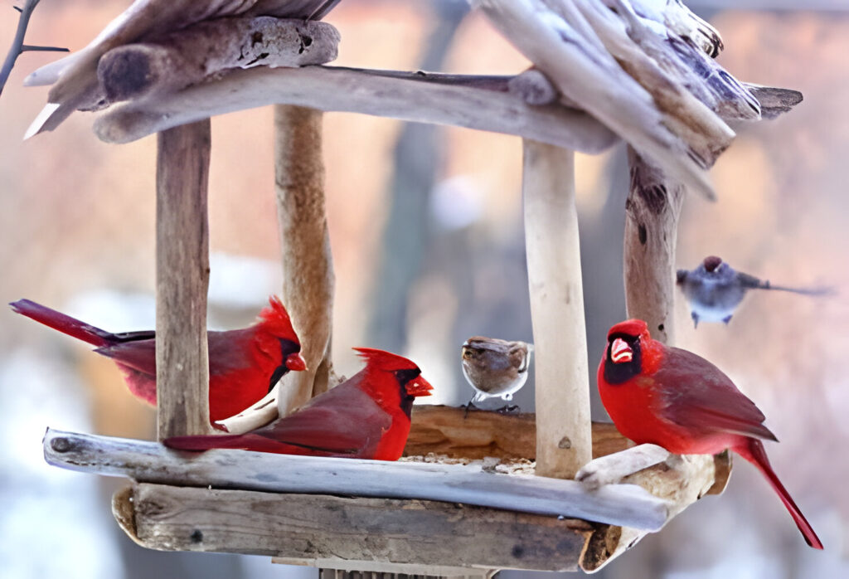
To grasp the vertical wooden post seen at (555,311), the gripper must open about 38 mm.
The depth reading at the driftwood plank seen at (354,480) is 962 mm.
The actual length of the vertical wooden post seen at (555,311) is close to 249 mm.
